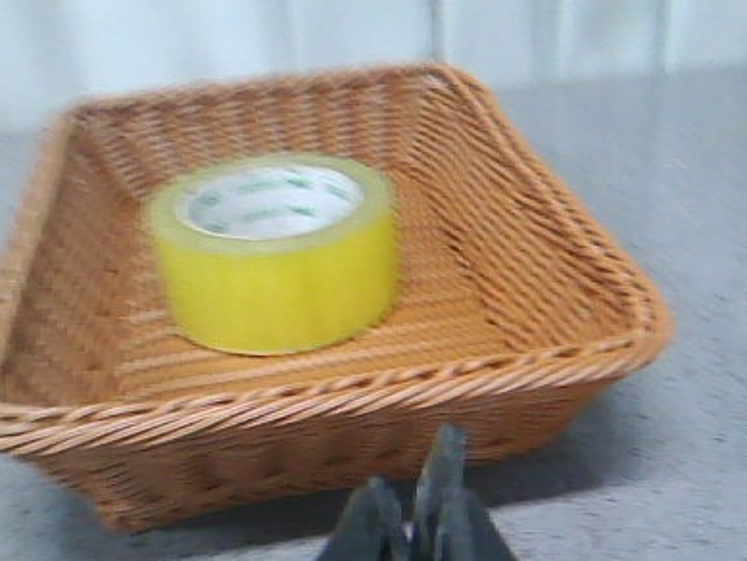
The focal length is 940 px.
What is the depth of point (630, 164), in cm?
62.7
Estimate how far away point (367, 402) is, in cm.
29.1
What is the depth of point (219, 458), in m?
0.309
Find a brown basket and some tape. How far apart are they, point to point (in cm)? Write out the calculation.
Brown basket: pixel (523, 312), depth ≈ 41.3 cm
Tape: pixel (275, 244), depth ≈ 38.9 cm
Offset in the image plane ≈ 10.8 cm
Depth offset = 41.3 − 38.9 = 2.4 cm
Distance = √(offset in the image plane² + depth offset²) = √(10.8² + 2.4²) = 11.1 cm
